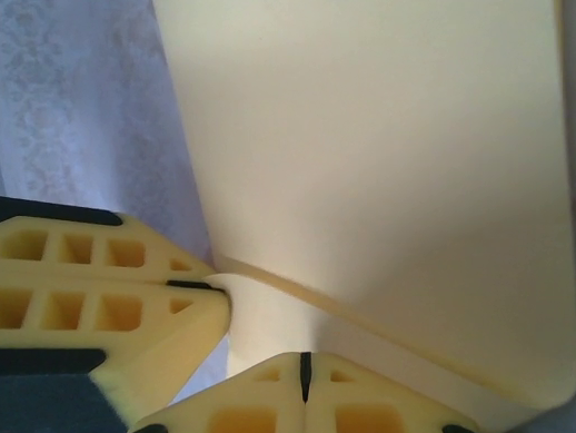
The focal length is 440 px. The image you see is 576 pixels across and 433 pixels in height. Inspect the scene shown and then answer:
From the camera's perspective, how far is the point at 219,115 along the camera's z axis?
0.369 feet

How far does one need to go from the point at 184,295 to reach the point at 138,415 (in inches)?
1.18

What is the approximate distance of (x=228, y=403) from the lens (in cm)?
7.2

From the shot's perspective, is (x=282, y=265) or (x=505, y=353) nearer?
(x=505, y=353)

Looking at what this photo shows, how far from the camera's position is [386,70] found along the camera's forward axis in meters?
0.069

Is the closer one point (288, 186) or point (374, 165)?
point (374, 165)

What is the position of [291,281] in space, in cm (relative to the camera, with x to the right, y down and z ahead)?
(0.1, 1.5, 10.1)

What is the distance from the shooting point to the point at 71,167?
249mm

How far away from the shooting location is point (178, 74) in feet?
0.410

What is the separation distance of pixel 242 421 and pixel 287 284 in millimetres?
36

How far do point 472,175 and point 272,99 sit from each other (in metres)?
0.048

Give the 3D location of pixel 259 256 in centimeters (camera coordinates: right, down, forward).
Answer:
(-0.7, 1.0, 11.1)

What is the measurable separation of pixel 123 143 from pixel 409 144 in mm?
135

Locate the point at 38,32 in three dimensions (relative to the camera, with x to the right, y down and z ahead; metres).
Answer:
(-0.140, -0.103, 0.248)

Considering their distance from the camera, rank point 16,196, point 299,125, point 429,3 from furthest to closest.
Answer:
point 16,196 > point 299,125 > point 429,3

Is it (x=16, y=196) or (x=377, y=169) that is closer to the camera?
(x=377, y=169)

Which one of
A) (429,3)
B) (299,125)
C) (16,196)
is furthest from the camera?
(16,196)

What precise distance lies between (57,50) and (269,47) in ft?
0.597

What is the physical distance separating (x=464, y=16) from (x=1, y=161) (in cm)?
59.0

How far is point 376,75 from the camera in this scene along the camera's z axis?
70mm

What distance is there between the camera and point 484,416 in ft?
0.220

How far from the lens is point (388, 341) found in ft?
0.262

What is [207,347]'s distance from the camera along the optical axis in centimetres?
12.0
